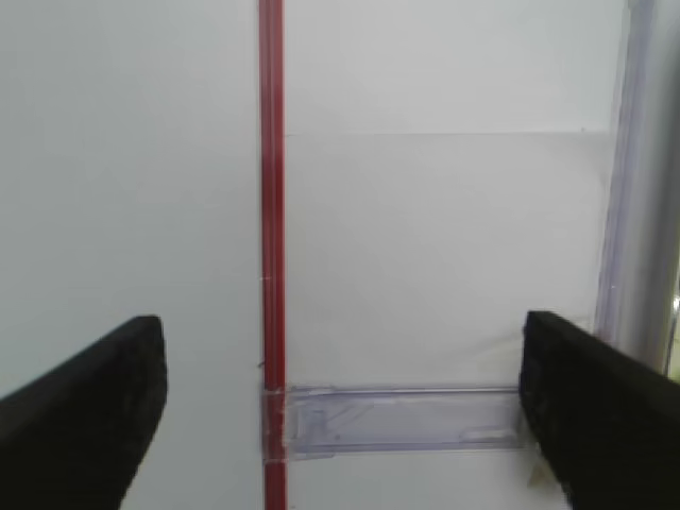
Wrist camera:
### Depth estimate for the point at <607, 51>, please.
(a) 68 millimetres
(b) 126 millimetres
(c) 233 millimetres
c

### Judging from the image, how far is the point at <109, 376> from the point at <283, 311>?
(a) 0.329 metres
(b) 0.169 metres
b

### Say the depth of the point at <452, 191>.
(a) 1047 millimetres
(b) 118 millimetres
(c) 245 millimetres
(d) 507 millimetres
c

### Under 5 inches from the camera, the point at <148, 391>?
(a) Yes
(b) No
a

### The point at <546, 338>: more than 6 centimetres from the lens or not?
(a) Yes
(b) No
a

